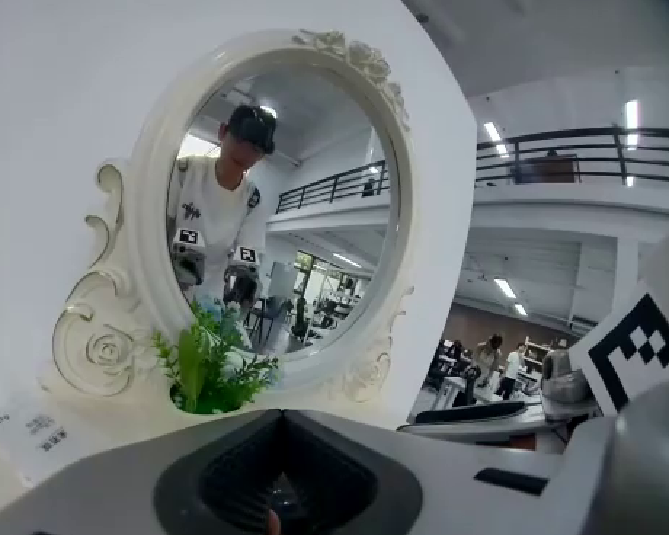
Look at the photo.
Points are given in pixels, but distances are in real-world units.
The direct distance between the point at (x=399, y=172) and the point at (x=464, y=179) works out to 43.0 centimetres.
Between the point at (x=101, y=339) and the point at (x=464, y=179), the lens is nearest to the point at (x=101, y=339).
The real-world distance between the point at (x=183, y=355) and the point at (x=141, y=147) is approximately 25.3 centimetres.
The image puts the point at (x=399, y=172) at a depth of 49.2 centimetres.
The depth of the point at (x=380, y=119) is 45.2 centimetres.
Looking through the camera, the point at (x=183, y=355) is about 18.9 centimetres away.
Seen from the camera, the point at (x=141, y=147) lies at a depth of 18.5 centimetres.
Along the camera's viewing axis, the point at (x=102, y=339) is 16.2 centimetres out.
